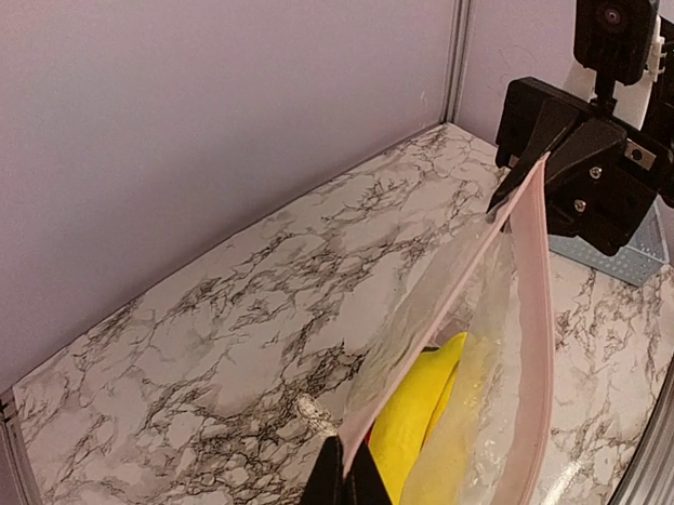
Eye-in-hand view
Would you say the spot at x=117, y=414 lies more than 70 cm from where the camera is? Return a boolean.
Answer:
false
Is the spot at x=207, y=157 nearer the camera than the spot at x=153, y=406, or is it the reverse?
Answer:
the spot at x=153, y=406
From the camera's point of view, is the spot at x=32, y=345 more than 80 cm away? Return a boolean.
Answer:
false
What distance separates the spot at x=379, y=237 from the camera in cm?
Answer:
60.9 cm
What is the depth value of the spot at x=303, y=191 in cm?
Answer:
70.8 cm
The spot at x=98, y=168: more than 70 cm from the lens or not? Return a boolean.
Answer:
false
